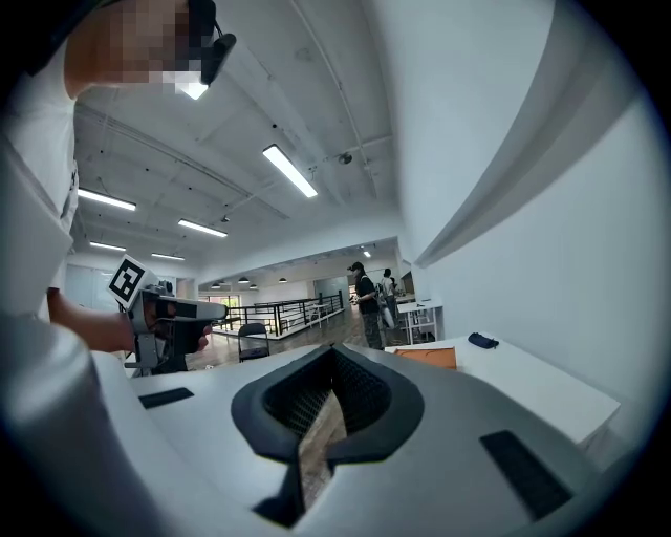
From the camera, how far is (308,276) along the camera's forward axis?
4929 mm

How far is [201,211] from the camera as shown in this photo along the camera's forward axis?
11.256 ft

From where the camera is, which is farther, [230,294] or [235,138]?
[230,294]

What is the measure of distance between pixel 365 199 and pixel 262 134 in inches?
97.86

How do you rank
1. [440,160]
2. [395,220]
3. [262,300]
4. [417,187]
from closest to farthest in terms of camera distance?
[440,160]
[417,187]
[395,220]
[262,300]

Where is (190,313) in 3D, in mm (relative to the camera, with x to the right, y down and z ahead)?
(-209, 66, 182)

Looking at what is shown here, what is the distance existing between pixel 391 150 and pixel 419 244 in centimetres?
150.3

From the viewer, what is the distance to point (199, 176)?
234.4cm

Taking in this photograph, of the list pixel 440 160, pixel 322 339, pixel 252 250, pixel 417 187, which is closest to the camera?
pixel 440 160

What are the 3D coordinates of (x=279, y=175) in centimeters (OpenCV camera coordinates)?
(-103.5, -176.9, 272.2)

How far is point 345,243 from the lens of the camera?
3.58 m

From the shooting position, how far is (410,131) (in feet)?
3.47

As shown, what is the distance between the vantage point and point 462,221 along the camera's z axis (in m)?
0.95

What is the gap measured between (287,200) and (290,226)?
31.65 inches

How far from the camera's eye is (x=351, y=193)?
11.174 feet

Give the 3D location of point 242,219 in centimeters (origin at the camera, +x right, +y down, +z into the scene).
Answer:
(-266.6, -141.6, 421.5)

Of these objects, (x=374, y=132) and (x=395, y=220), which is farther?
(x=395, y=220)

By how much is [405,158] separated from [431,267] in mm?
1570

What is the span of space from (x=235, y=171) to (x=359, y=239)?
2.83 m

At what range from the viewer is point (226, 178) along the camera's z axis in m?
2.48

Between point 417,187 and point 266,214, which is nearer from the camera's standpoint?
point 417,187

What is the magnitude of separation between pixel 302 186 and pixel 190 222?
8.091 feet

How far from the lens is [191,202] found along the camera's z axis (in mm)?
3007
